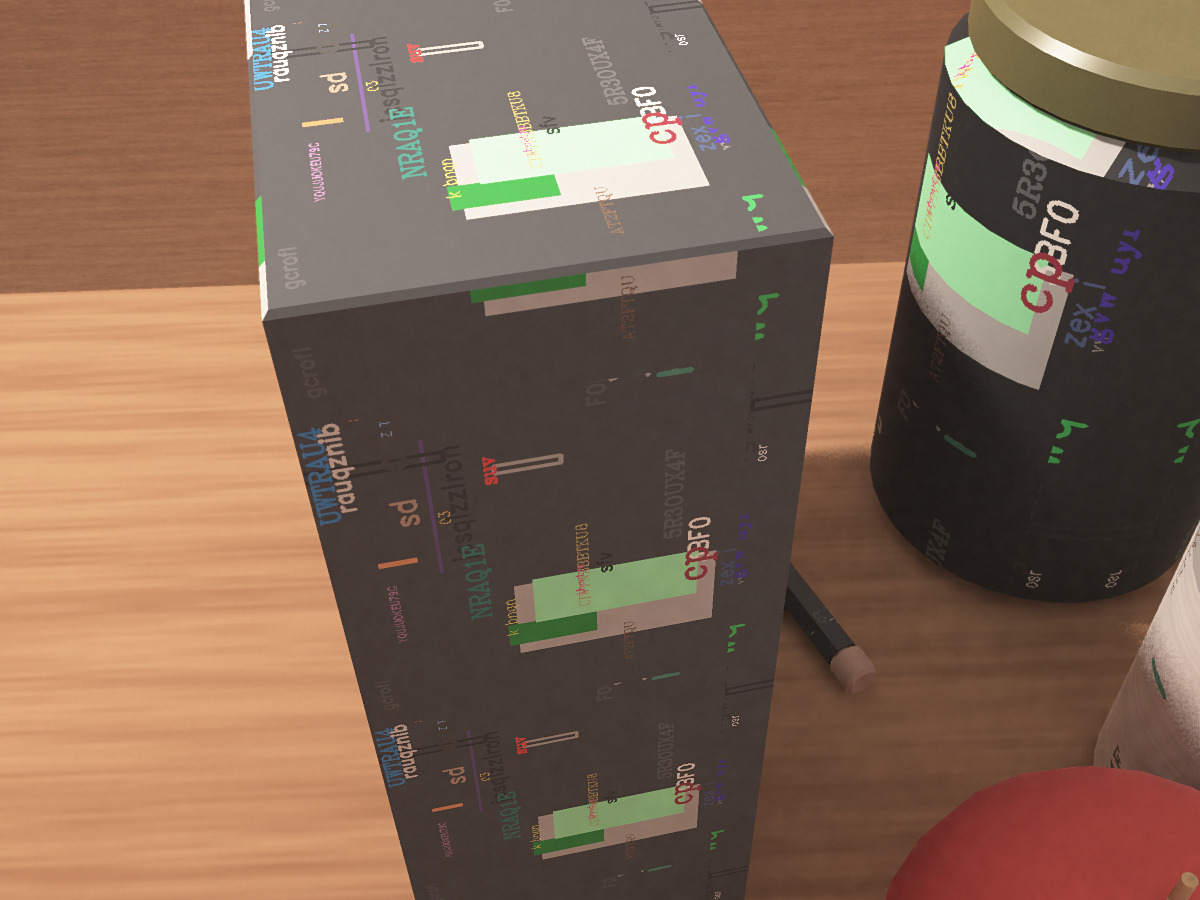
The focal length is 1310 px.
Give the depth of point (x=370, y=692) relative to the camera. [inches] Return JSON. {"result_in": 7}
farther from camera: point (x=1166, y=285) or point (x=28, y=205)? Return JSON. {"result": "point (x=28, y=205)"}
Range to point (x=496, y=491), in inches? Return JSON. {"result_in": 6}
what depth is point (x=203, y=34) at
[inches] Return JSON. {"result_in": 94}
